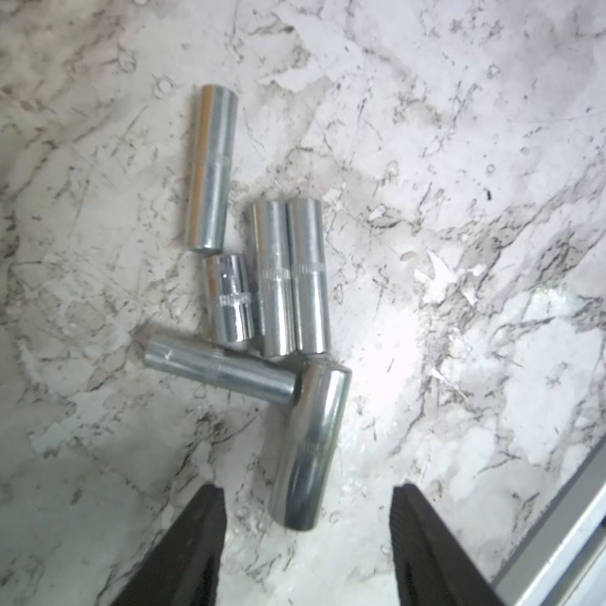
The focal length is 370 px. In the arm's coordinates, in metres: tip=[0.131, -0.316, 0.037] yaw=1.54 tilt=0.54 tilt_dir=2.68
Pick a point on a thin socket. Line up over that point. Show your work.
Thin socket: pixel (219, 374)
Spot straight below the gripper: (286, 471)
Error right in the picture ≈ -0.020 m
Error up in the picture ≈ 0.027 m
Picture right, in the arm's axes = (cos(yaw), sin(yaw)) = (cos(1.54), sin(1.54)) = (0.031, 1.000)
Picture up, in the arm's axes = (-sin(yaw), cos(yaw)) = (-1.000, 0.031)
Move = error right × picture right + error up × picture up = -0.020 × (0.031, 1.000) + 0.027 × (-1.000, 0.031) = (-0.028, -0.019) m
Goal = tip + move = (0.131, -0.316) + (-0.028, -0.019) = (0.103, -0.335) m
Distance to move = √((-0.028)² + (-0.019)²) = 0.034 m
Lined up to begin with (within 0.02 m)? 0.034 ≥ 0.02, so no
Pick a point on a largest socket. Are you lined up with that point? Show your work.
Largest socket: pixel (311, 441)
Spot straight below the gripper: (286, 471)
Error right in the picture ≈ 0.007 m
Error up in the picture ≈ 0.008 m
Picture right, in the arm's axes = (cos(yaw), sin(yaw)) = (cos(1.54), sin(1.54)) = (0.031, 1.000)
Picture up, in the arm's axes = (-sin(yaw), cos(yaw)) = (-1.000, 0.031)
Move = error right × picture right + error up × picture up = 0.007 × (0.031, 1.000) + 0.008 × (-1.000, 0.031) = (-0.008, 0.007) m
Goal = tip + move = (0.131, -0.316) + (-0.008, 0.007) = (0.123, -0.309) m
Distance to move = √((-0.008)² + 0.007²) = 0.011 m
Lined up (within 0.02 m)? 0.011 < 0.02, so yes
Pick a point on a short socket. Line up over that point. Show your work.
Short socket: pixel (232, 299)
Spot straight below the gripper: (286, 471)
Error right in the picture ≈ -0.017 m
Error up in the picture ≈ 0.049 m
Picture right, in the arm's axes = (cos(yaw), sin(yaw)) = (cos(1.54), sin(1.54)) = (0.031, 1.000)
Picture up, in the arm's axes = (-sin(yaw), cos(yaw)) = (-1.000, 0.031)
Move = error right × picture right + error up × picture up = -0.017 × (0.031, 1.000) + 0.049 × (-1.000, 0.031) = (-0.050, -0.015) m
Goal = tip + move = (0.131, -0.316) + (-0.050, -0.015) = (0.081, -0.331) m
Distance to move = √((-0.050)² + (-0.015)²) = 0.052 m
Lined up to begin with (within 0.02 m)? 0.052 ≥ 0.02, so no
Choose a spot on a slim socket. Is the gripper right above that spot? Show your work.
Slim socket: pixel (211, 167)
Spot straight below the gripper: (286, 471)
Error right in the picture ≈ -0.023 m
Error up in the picture ≈ 0.084 m
Picture right, in the arm's axes = (cos(yaw), sin(yaw)) = (cos(1.54), sin(1.54)) = (0.031, 1.000)
Picture up, in the arm's axes = (-sin(yaw), cos(yaw)) = (-1.000, 0.031)
Move = error right × picture right + error up × picture up = -0.023 × (0.031, 1.000) + 0.084 × (-1.000, 0.031) = (-0.085, -0.020) m
Goal = tip + move = (0.131, -0.316) + (-0.085, -0.020) = (0.046, -0.336) m
Distance to move = √((-0.085)² + (-0.020)²) = 0.087 m
Lined up (within 0.02 m)? 0.087 ≥ 0.02, so no
